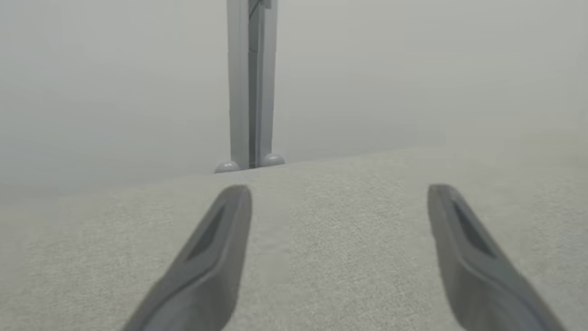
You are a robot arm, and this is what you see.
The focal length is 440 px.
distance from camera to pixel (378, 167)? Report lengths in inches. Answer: 16.2 in
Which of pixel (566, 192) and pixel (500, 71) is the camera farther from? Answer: pixel (500, 71)
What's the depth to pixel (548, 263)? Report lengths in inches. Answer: 11.0 in
